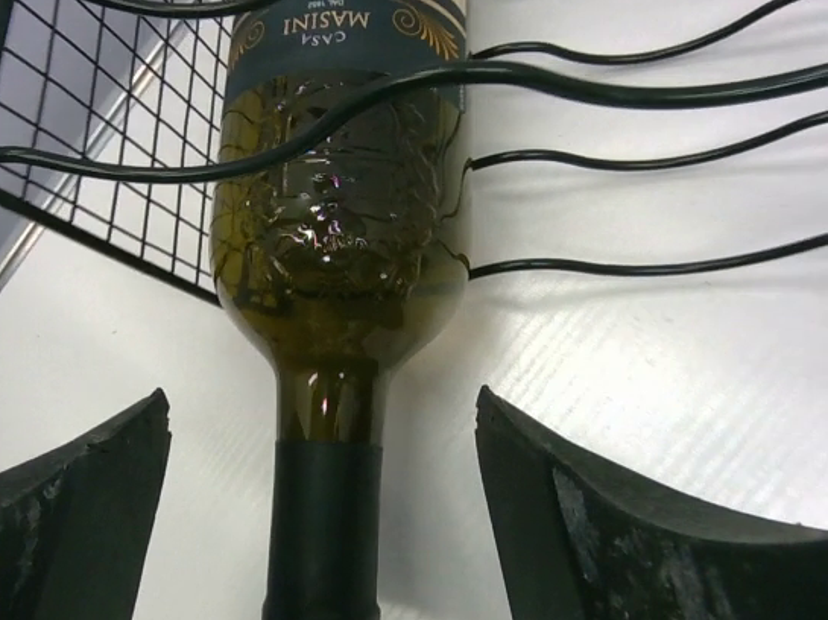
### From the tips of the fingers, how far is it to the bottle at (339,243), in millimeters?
42

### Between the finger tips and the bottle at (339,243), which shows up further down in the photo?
the finger tips

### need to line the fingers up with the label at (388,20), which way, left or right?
right

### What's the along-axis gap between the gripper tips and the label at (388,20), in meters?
0.080

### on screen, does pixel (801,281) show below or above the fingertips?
above

